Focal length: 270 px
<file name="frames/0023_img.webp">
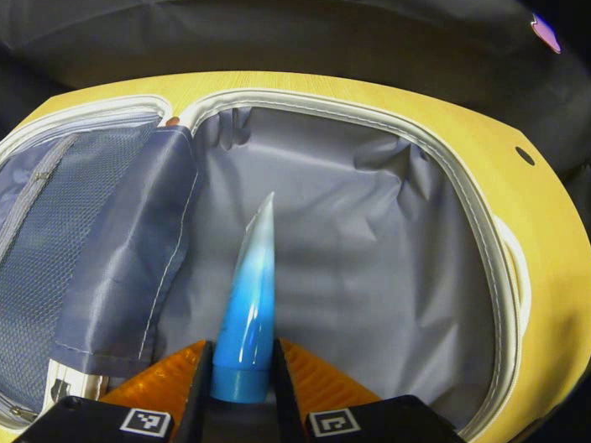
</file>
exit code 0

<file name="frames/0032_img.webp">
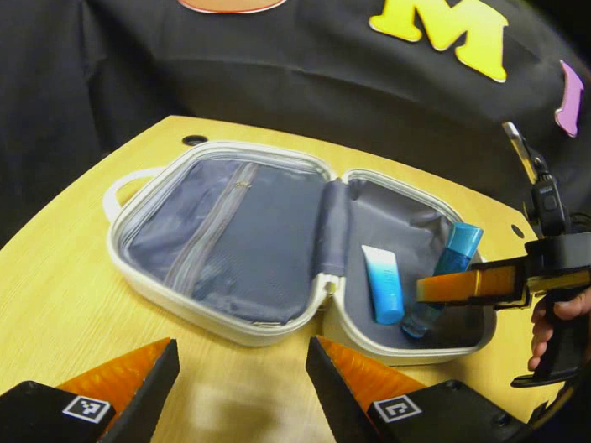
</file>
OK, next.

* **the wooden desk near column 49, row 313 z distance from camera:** 7 inches
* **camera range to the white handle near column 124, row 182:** 11 inches
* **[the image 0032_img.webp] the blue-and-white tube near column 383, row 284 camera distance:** 11 inches
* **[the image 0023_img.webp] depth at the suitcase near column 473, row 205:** 6 inches
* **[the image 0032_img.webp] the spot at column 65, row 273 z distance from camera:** 8 inches
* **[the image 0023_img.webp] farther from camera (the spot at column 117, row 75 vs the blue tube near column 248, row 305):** The spot at column 117, row 75
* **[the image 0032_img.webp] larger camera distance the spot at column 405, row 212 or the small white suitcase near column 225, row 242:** The spot at column 405, row 212
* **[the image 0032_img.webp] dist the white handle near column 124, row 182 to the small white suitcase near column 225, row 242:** 6 inches
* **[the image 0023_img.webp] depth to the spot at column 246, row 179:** 8 inches
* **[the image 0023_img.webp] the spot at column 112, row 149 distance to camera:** 6 inches
